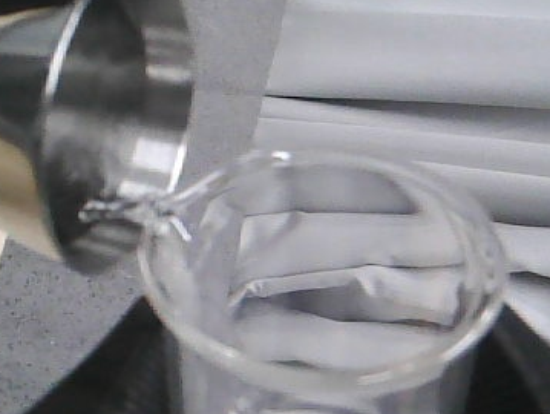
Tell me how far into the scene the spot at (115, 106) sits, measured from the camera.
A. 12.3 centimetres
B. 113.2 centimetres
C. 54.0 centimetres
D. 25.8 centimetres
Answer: A
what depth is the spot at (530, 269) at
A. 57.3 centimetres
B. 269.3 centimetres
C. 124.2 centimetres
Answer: A
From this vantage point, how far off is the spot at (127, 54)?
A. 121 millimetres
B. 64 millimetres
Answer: A
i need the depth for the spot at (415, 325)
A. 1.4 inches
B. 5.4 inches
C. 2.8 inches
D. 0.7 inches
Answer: B
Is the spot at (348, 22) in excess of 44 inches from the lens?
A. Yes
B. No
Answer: B
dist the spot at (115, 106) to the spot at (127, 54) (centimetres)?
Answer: 0.9 centimetres
